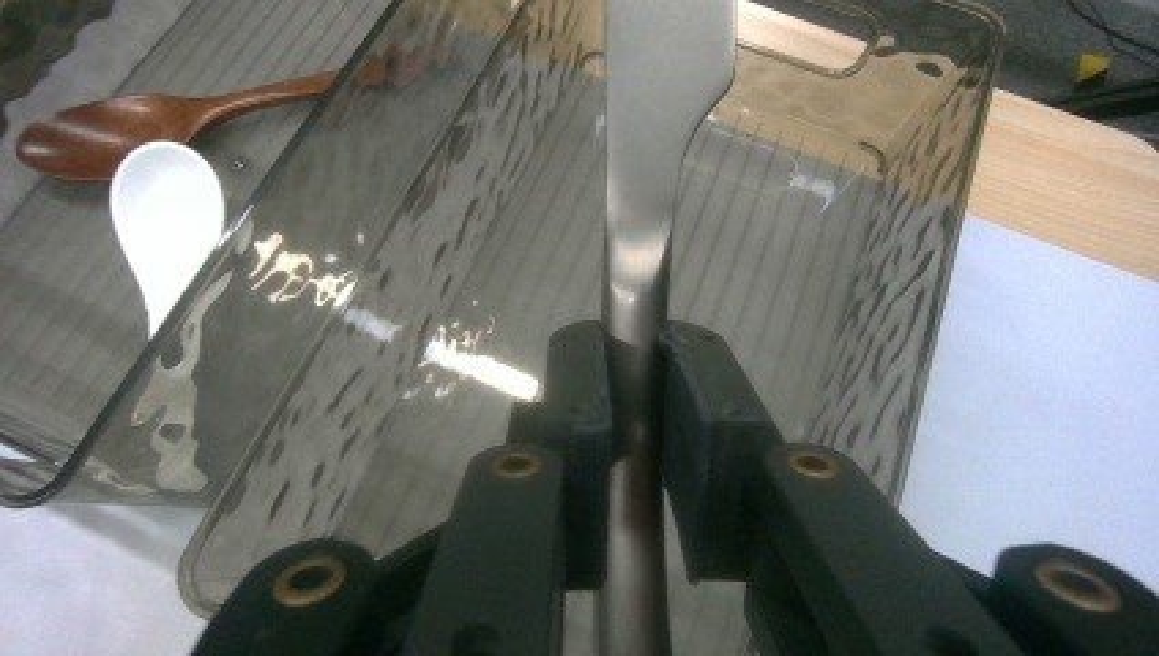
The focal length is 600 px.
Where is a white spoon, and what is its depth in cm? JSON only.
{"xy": [168, 198], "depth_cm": 23.3}
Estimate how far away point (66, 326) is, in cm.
23.6
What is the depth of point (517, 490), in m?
0.063
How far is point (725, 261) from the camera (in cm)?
25.1
